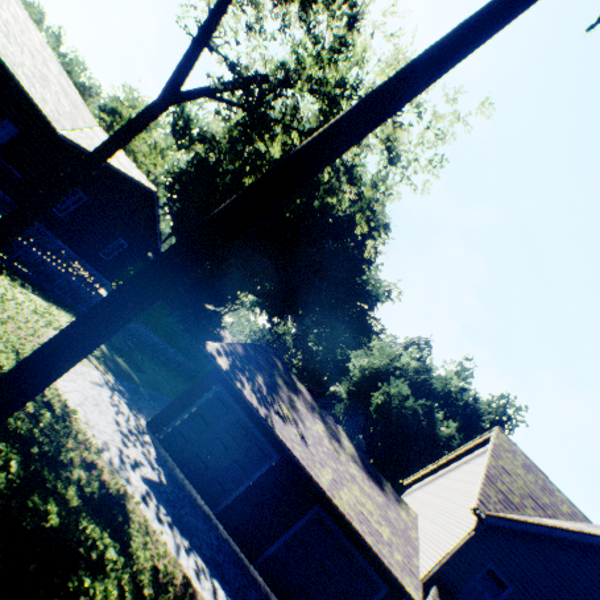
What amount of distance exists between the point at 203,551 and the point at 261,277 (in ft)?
112

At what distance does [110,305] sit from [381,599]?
48.1 ft

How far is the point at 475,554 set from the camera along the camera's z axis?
1321 centimetres

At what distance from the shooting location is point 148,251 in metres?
28.1

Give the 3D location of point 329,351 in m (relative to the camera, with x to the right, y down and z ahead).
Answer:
(3.19, 5.98, 46.74)

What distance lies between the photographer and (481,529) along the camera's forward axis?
13.2 meters

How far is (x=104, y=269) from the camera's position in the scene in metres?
26.3

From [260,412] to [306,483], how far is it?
3074 millimetres

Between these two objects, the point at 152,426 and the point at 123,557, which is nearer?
the point at 123,557

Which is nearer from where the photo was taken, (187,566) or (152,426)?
(187,566)

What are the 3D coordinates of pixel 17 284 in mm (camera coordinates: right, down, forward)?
(-9473, -458, 14014)

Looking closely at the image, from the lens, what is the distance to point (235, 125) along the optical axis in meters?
14.4

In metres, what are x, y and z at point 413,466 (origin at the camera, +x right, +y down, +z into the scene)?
(13.26, 19.66, 47.90)

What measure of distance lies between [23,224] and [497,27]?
12294 millimetres

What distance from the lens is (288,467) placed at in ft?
46.6

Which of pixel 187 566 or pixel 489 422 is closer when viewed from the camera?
pixel 187 566

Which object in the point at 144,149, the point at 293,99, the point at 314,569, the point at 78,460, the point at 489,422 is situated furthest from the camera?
the point at 144,149

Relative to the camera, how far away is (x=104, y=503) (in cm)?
801

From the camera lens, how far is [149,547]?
27.1ft

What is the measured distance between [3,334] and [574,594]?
1845 cm

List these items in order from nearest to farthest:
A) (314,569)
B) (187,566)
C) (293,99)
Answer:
(187,566), (293,99), (314,569)

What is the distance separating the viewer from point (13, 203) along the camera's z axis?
18.7 metres

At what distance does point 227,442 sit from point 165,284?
1321 cm
